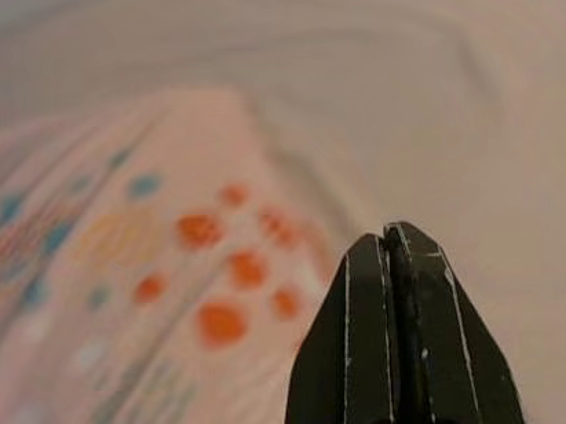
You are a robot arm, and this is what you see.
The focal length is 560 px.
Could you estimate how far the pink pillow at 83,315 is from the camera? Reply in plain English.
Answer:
In this image, the depth of the pink pillow at 83,315 is roughly 14.2 inches.
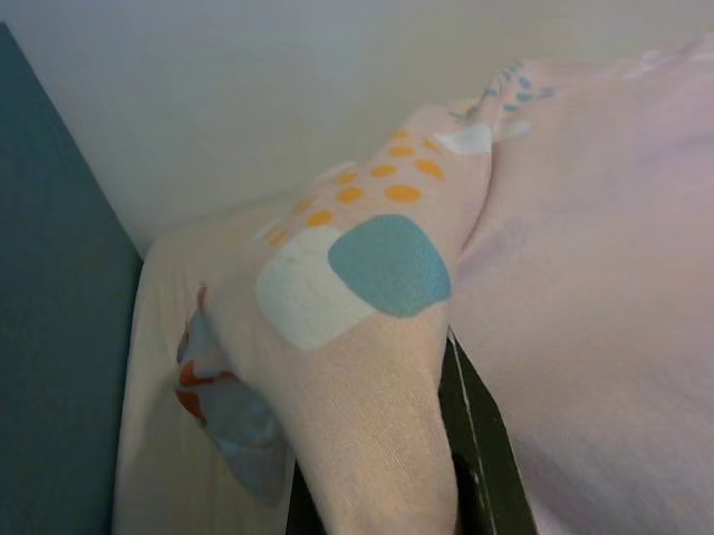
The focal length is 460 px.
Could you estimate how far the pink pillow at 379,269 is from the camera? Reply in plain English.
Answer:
In this image, the depth of the pink pillow at 379,269 is roughly 2.9 inches.
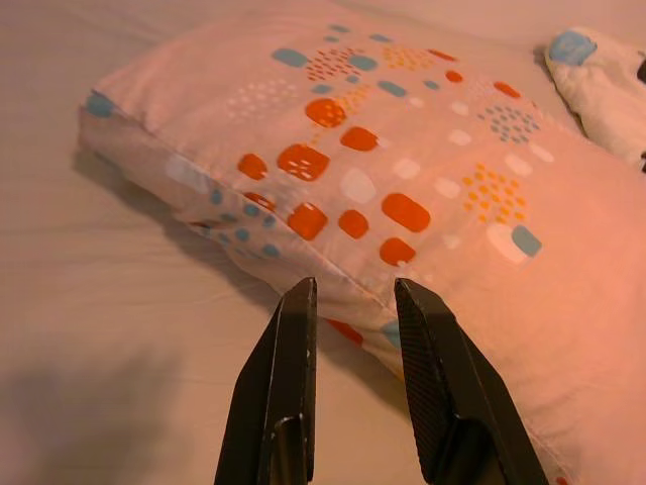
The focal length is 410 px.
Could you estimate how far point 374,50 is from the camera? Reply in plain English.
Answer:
In this image, the depth of point 374,50 is roughly 16.2 inches.
